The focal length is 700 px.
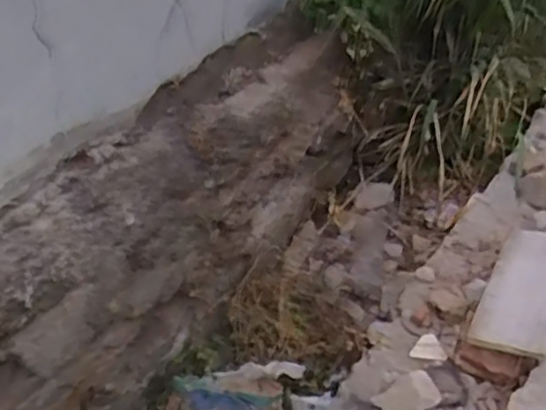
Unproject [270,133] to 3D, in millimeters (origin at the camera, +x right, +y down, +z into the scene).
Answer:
(-9, -231, 2279)

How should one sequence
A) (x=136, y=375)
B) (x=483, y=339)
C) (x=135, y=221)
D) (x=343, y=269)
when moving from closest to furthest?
1. (x=483, y=339)
2. (x=135, y=221)
3. (x=136, y=375)
4. (x=343, y=269)

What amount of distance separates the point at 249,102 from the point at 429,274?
76.8 centimetres

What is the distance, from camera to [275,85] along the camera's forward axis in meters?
2.302

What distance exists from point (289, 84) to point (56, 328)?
1.121m

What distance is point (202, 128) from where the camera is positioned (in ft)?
6.686

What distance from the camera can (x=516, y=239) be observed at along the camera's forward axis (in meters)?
1.899

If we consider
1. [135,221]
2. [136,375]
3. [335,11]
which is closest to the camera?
[135,221]

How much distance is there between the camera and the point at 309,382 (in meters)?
2.133

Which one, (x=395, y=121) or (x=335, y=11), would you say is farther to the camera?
(x=395, y=121)

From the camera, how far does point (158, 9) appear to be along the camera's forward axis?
1.766m

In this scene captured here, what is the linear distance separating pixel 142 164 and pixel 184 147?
156 millimetres

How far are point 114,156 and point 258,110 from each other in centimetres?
59.9

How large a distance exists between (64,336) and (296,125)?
1069 millimetres

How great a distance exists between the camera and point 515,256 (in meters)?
1.839

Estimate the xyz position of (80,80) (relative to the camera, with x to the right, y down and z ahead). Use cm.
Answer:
(-45.8, -29.5, 166.1)

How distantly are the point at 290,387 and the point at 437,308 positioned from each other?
51.1cm

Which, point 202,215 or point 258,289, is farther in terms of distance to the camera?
point 258,289

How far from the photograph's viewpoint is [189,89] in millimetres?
2000

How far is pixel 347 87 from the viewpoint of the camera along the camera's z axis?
259.8 centimetres

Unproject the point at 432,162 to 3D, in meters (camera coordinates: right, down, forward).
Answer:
(0.632, -0.169, 2.781)

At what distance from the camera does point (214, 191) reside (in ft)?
6.904
